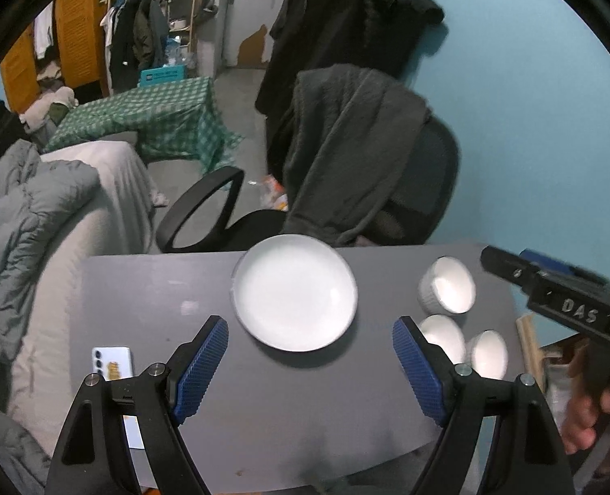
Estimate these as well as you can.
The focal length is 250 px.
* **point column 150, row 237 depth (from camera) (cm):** 102.5
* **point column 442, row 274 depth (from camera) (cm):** 42.0
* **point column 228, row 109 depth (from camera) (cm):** 167.6
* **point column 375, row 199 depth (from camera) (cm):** 55.2
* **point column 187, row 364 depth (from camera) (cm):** 7.7
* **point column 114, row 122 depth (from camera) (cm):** 92.9
